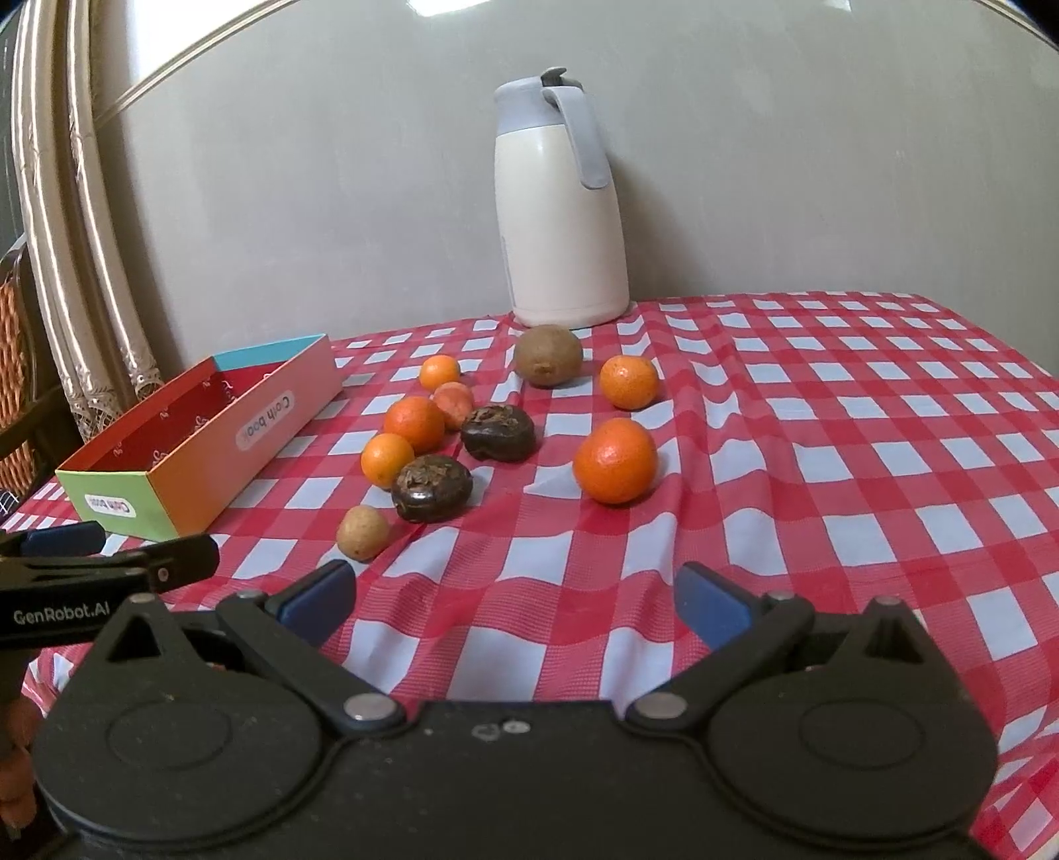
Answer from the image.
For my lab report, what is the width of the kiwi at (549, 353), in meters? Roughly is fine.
Just about 0.05 meters.

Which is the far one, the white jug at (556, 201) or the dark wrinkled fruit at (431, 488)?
That would be the white jug.

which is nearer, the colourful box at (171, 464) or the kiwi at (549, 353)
The nearer one is the colourful box.

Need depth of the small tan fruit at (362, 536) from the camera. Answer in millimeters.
Maybe 215 millimeters.

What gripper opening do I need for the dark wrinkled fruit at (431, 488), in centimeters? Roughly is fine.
Looks like 4 centimeters.

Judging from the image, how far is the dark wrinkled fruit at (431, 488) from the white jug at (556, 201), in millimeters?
Somewhere around 310 millimeters.

